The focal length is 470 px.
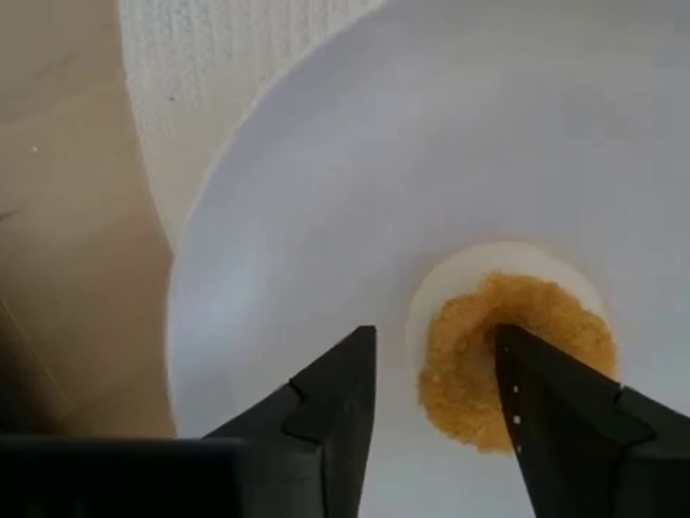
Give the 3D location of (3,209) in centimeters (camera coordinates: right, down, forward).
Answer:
(-11.0, -1.6, 15.8)

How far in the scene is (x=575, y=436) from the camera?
0.06m

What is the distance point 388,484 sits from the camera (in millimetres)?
134

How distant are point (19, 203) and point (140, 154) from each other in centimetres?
4.7

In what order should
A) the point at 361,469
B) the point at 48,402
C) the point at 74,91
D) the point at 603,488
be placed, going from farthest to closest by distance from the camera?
1. the point at 48,402
2. the point at 74,91
3. the point at 361,469
4. the point at 603,488

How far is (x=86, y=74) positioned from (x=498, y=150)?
0.12 metres

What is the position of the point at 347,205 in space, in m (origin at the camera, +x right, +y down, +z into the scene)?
(0.001, -0.014, 0.121)

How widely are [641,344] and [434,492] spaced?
0.07m

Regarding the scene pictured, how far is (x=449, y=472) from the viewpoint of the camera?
0.434 ft

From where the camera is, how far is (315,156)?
0.12 m

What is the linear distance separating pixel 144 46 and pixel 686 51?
0.14 m

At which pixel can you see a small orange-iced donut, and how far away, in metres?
(463, 361), 0.108 metres

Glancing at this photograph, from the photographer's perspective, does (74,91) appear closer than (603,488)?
No

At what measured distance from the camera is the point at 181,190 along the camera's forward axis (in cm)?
14.2

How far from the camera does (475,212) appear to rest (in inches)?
4.76

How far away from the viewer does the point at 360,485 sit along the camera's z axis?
8.5 centimetres

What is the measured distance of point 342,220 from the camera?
0.12 meters

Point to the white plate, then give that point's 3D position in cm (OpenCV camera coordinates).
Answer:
[291,216], at (-1.4, -1.1, 12.1)

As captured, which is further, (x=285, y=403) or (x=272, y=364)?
(x=272, y=364)
